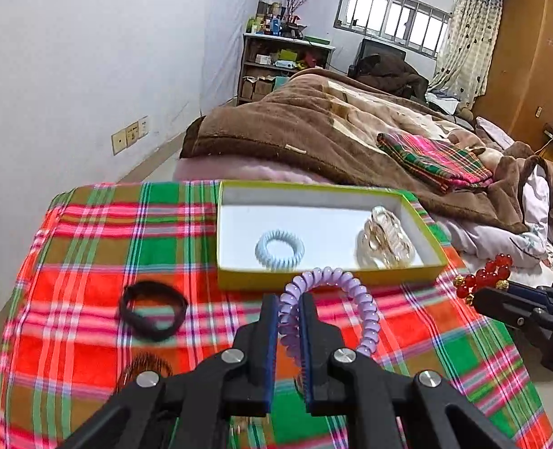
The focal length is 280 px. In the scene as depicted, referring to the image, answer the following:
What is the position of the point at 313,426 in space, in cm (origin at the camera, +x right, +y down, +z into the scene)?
(2.8, 15.8, 17.4)

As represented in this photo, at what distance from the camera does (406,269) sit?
28.1 cm

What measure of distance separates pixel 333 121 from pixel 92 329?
71.0 centimetres

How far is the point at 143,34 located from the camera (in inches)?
34.08

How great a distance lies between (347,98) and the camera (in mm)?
1023

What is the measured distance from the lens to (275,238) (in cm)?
32.7

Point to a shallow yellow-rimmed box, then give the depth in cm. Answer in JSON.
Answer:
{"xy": [324, 235], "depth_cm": 35.0}

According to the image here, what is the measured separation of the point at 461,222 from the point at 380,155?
284 mm

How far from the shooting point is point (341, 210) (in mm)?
399

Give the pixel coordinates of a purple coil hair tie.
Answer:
(363,302)

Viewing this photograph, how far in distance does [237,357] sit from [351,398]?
0.119ft

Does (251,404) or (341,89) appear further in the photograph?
(341,89)

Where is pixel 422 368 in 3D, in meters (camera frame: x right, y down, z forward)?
(0.143, 0.142, 0.220)

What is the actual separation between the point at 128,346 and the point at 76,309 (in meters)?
0.071

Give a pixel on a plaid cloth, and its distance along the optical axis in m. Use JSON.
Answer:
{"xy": [79, 244], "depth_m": 0.269}

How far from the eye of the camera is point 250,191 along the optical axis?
1.207ft

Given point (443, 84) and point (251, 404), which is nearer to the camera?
point (251, 404)

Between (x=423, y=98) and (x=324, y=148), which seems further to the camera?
(x=423, y=98)

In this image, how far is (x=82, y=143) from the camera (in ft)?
2.590

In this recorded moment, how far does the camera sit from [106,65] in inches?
29.63

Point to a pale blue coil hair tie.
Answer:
(279, 249)
